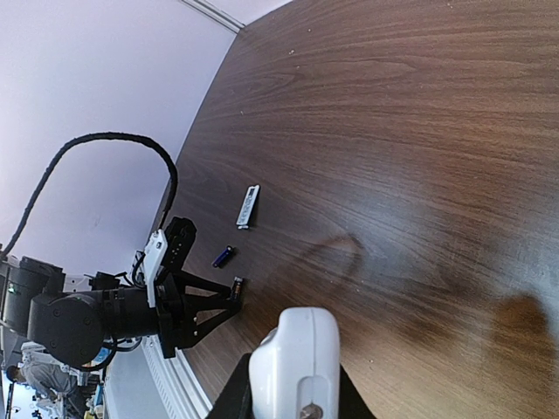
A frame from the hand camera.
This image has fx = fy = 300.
Does the spot at pixel (x=508, y=196) sit beyond the 40cm mark from the camera? Write 1 for yes and 0 for no.
0

What distance separates the spot at pixel (x=260, y=146) from the spot at pixel (x=431, y=202)? (Unit: centimeters)
27.4cm

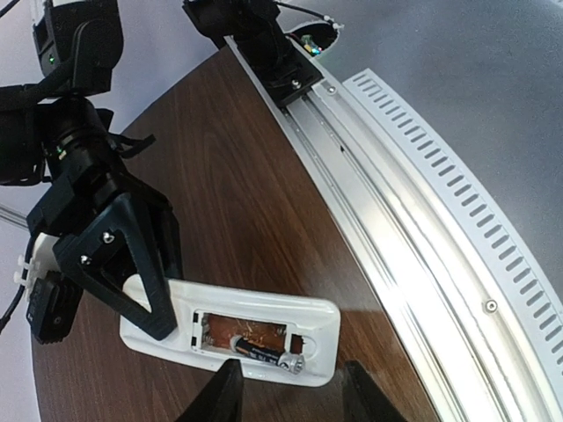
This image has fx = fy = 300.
Does the spot at pixel (x=157, y=124) sit beyond the 30cm mark from the camera? Write 1 for yes and 0 for no.
1

What distance separates the spot at pixel (x=391, y=322) from the spot at pixel (x=483, y=373)? (Unit: centimeters)
8.7cm

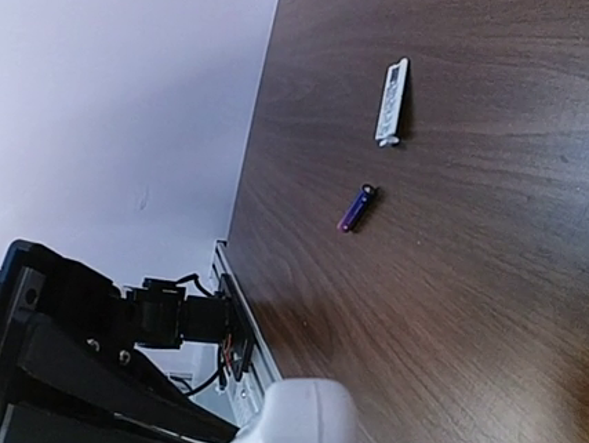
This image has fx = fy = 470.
Does the spot at pixel (x=91, y=21) sit beyond the 30cm mark from the camera? Write 1 for yes and 0 for no.
1

What distance separates the spot at pixel (x=21, y=325) from the spot at pixel (x=64, y=0)? (Unit: centimeters)
66.9cm

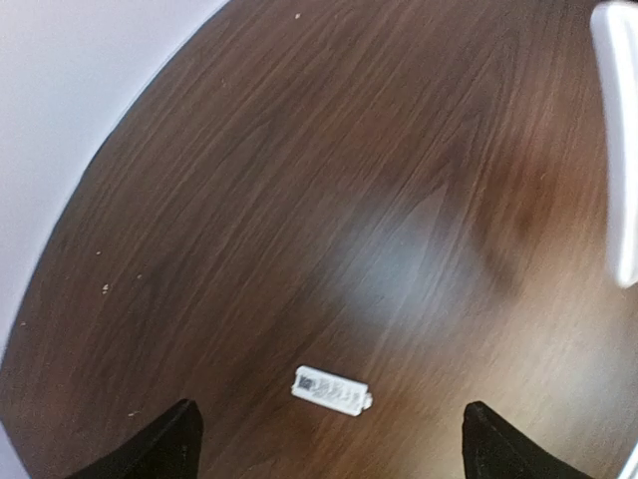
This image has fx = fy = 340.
Does the spot at pixel (x=280, y=204) sit beyond the 20cm mark from the camera? Write 1 for yes and 0 for no.
1

What distance separates the spot at pixel (x=511, y=267) from the spot at pixel (x=364, y=81)? (Unit: centimeters)
22.9cm

